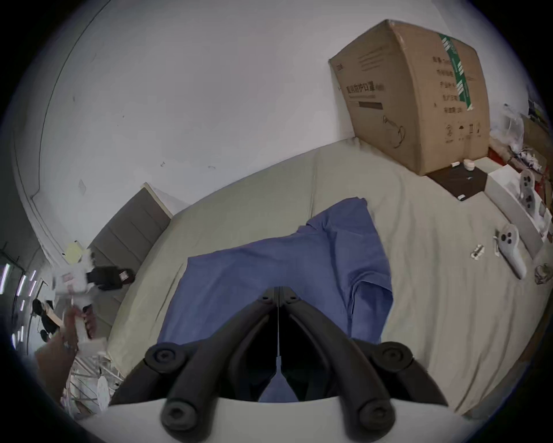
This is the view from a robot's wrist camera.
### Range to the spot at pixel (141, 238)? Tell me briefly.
Its depth is about 88 centimeters.

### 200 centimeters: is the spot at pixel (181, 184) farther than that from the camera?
no

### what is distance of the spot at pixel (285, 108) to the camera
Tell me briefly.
Close to 78 centimeters.

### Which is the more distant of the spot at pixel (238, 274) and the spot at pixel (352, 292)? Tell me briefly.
Looks like the spot at pixel (238, 274).

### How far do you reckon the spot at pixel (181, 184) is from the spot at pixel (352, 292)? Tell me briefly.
~124 centimeters

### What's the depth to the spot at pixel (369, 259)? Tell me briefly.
I'd say 27 centimeters.

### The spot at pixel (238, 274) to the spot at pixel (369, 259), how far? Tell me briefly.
~31 centimeters

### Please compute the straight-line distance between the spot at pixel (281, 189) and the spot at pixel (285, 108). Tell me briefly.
Straight line: 51 centimeters.

